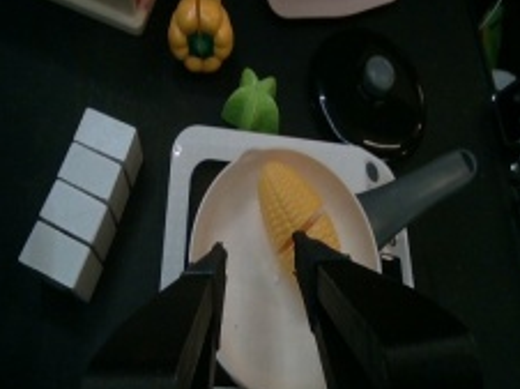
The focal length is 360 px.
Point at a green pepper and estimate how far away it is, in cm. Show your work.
Position in the image: (247, 102)
Edges: (232, 94), (278, 110)
Span in pixels = √((278 - 232)² + (110 - 94)²) = 49 px
Physical span ≈ 3.7 cm
Depth = focal length × physical span / span in pixels = 360 × 3.7 / 49 = 27.2 cm
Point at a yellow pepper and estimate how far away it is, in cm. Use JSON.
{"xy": [201, 26], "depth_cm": 27.9}
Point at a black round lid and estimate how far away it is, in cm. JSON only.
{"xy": [383, 88], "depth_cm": 30.4}
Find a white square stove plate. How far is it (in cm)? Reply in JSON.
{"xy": [205, 169], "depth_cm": 25.2}
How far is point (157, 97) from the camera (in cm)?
29.1
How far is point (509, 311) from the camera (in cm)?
28.5
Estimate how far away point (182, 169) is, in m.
0.244
